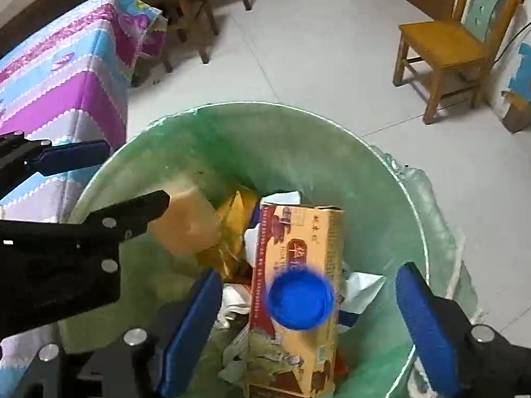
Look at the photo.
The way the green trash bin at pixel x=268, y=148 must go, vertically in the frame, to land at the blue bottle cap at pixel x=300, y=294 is down.
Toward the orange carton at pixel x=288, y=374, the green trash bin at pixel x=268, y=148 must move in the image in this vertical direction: down.
